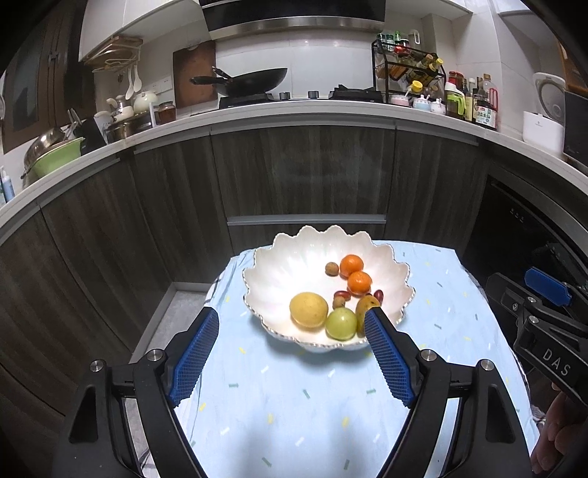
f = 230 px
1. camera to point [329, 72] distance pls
Depth: 88 centimeters.
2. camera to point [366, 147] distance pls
Depth: 62 centimeters.
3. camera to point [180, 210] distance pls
Depth: 79 centimeters.
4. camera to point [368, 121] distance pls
Depth: 57 centimeters.
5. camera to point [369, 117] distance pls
Depth: 56 centimeters.
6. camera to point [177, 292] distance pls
Depth: 109 centimeters.
